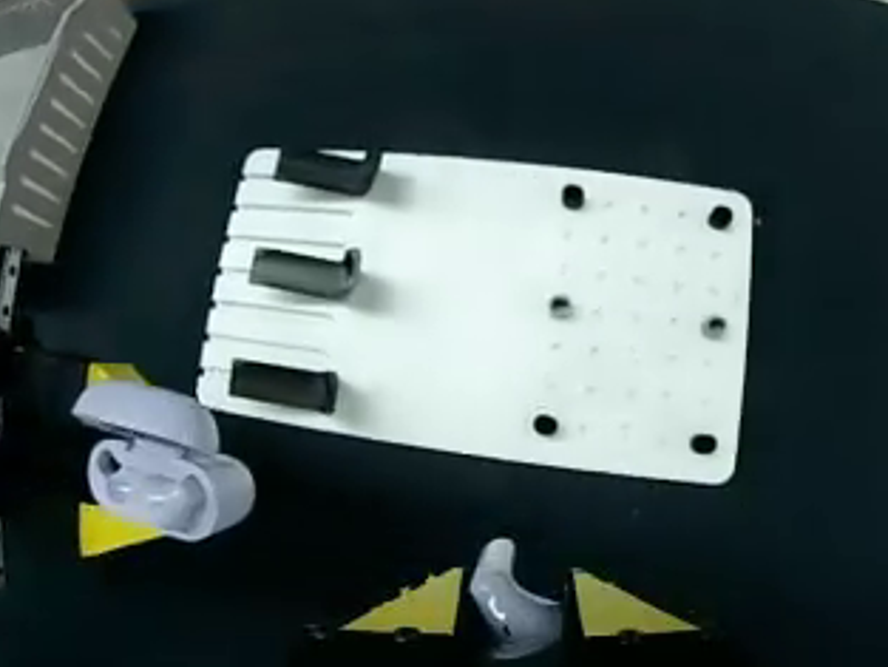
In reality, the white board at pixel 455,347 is 16 cm wide.
